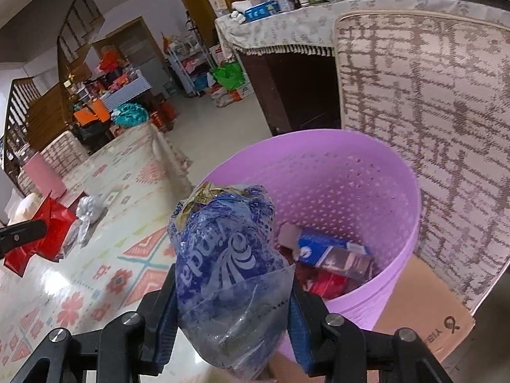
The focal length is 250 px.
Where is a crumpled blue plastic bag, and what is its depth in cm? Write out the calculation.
Location: (230, 270)
Edges: (175, 286), (294, 274)
Apparent size = √((294 - 175)² + (286 - 274)²) = 120 px
Real size ≈ 4.8 cm
Distance from the camera = focal length · real size / apparent size = 250 · 4.8 / 120 = 10.0 cm
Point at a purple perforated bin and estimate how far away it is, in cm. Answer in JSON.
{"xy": [350, 183], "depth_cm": 27.2}
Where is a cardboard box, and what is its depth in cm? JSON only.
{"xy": [419, 311], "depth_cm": 27.9}
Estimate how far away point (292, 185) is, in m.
0.307
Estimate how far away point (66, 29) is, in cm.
325.3
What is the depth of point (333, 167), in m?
0.275
